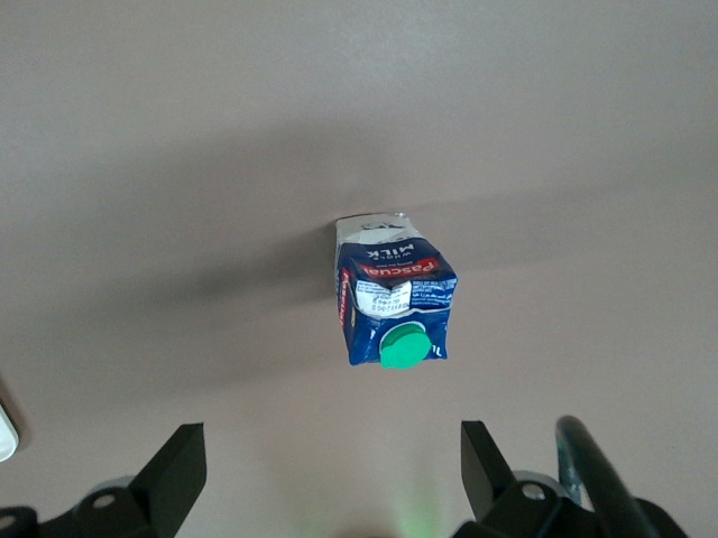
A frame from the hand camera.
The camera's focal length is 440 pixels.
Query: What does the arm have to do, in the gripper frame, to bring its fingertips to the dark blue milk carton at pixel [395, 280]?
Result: Right: 3.3 centimeters, then up: 4.0 centimeters, then forward: 11.8 centimeters
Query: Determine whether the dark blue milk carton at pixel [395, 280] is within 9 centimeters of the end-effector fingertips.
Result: Nope
